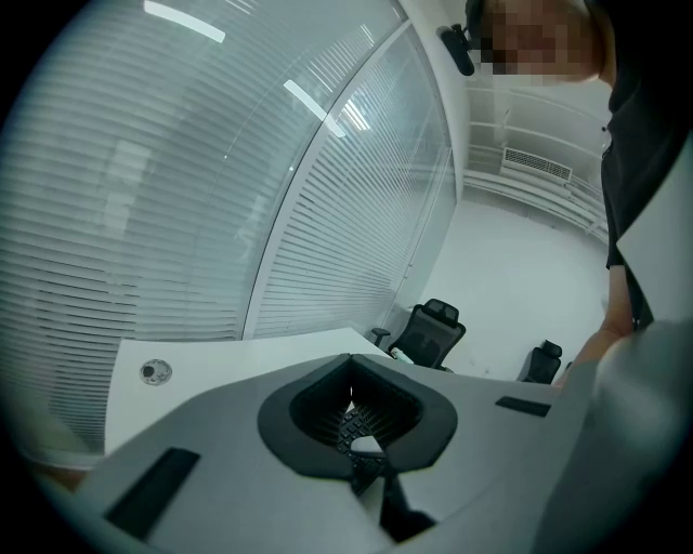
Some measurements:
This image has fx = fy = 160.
Tell me the distance from the viewpoint to the spot at <431, 183>.

1017 millimeters.

How far off is the spot at <431, 183> from the spot at <314, 352>?

1284 millimeters.

How far does the spot at <238, 285> lie from the point of view of this shot?

380 millimeters.

Check if the spot at <314, 352> is closer to camera than the spot at <478, 372>.

Yep.

What's the z-distance of the spot at <309, 277> from the camera?

546 millimeters.

